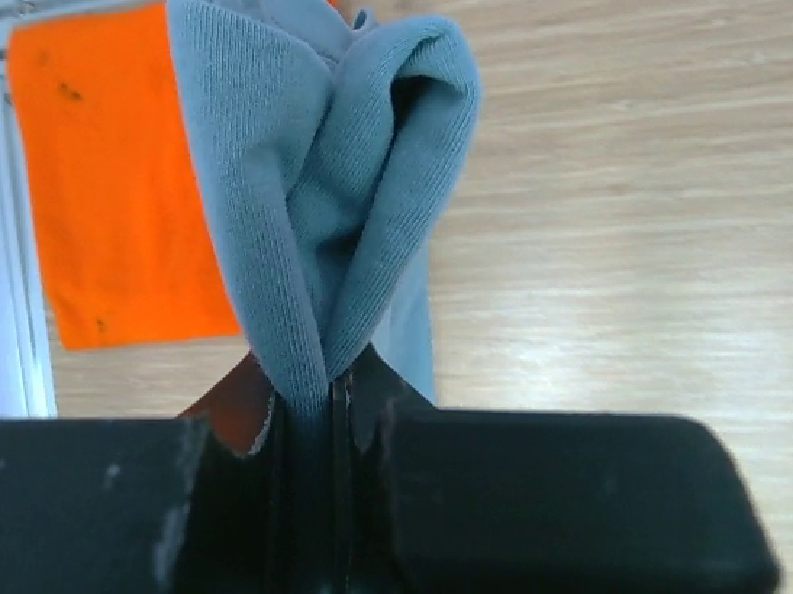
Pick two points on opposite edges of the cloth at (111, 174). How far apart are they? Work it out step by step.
Real size ≈ 21.5 cm
Opposite edges: (74, 17), (150, 340)
Apparent size = √((150 − 74)² + (340 − 17)²) = 332 px
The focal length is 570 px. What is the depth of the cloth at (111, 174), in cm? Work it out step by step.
Distance = focal length × real size ÷ apparent size = 570 × 21.5 ÷ 332 = 36.9 cm
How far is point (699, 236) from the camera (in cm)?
30.7
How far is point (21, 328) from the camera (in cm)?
42.6
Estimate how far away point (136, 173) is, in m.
0.36
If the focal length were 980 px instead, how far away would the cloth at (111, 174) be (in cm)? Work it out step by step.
Distance = focal length × real size ÷ apparent size = 980 × 21.5 ÷ 332 = 63.5 cm
